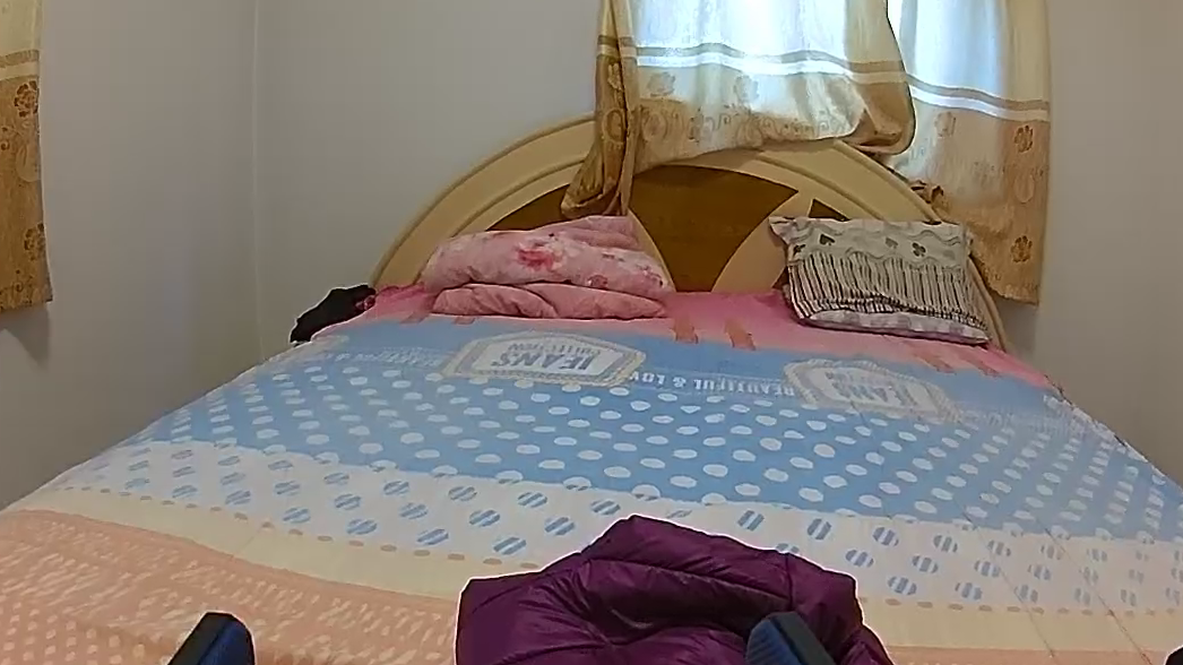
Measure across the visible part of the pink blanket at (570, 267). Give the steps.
Real span ≈ 55.4 cm
Endpoints: (425, 267), (662, 267)
Span in the image = 662 - 425 = 237 px
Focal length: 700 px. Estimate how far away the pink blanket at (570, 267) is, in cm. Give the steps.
Distance = focal length * real span / span in the image = 700 * 55.4 / 237 = 163.6 cm
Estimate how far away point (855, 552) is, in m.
0.592
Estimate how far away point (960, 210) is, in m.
1.618
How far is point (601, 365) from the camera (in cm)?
115.8
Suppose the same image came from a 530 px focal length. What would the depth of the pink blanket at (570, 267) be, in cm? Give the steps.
Distance = focal length * real span / span in the image = 530 * 55.4 / 237 = 123.9 cm
